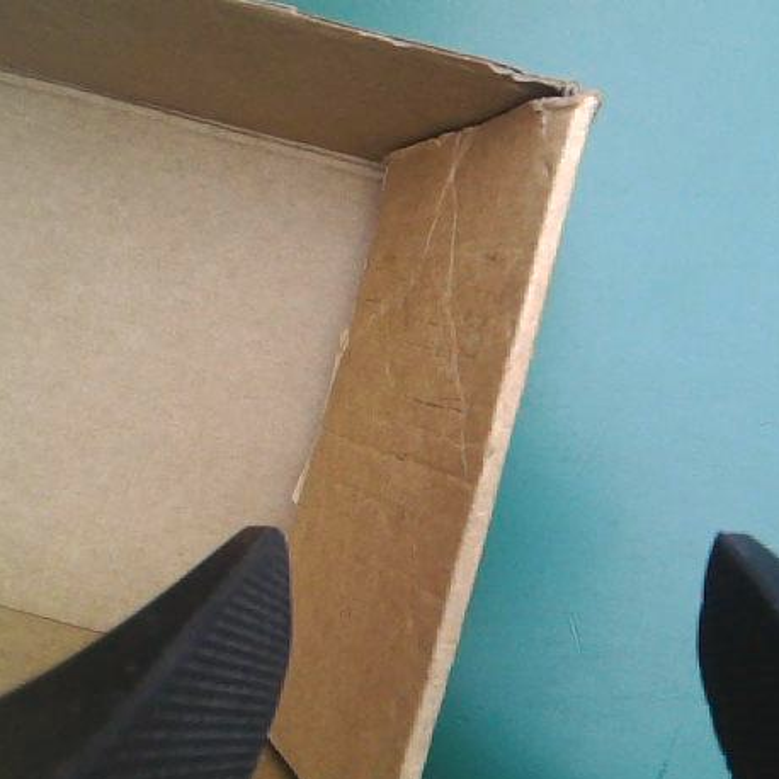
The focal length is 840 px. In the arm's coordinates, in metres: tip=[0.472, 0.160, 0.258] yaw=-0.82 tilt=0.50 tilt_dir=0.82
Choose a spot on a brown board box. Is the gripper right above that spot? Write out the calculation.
Brown board box: pixel (252, 233)
Going straight down, the gripper lands at: (506, 527)
Gap right in the image ≈ -0.086 m
Gap up in the image ≈ 0.097 m
Image right, in the arm's axes = (cos(yaw), sin(yaw)) = (cos(-0.82), sin(-0.82)) = (0.682, -0.731)
Image up, in the arm's axes = (-sin(yaw), cos(yaw)) = (0.731, 0.682)
Move = gap right · image right + gap up · image up = -0.086 · (0.682, -0.731) + 0.097 · (0.731, 0.682) = (0.012, 0.129) m
Target = tip + move = (0.472, 0.160) + (0.012, 0.129) = (0.484, 0.289) m
Distance to move = √(0.012² + 0.129²) = 0.130 m
Lined up (within 0.02 m)? 0.130 ≥ 0.02, so no
